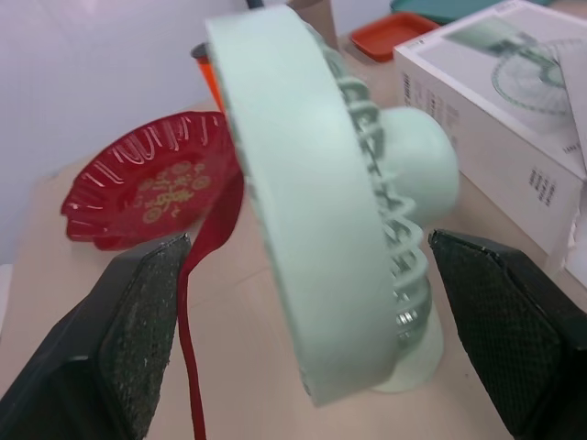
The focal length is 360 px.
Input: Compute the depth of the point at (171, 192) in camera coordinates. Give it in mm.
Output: 470mm
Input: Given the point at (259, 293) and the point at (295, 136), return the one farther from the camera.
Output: the point at (259, 293)
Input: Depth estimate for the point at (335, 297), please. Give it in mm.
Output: 69mm
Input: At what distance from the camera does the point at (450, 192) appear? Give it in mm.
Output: 121mm
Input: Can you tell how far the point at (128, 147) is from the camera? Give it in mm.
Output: 508mm
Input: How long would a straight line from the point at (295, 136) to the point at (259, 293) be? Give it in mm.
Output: 274mm
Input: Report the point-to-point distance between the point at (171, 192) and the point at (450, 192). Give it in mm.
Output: 409mm
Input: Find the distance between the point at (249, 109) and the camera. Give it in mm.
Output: 74mm
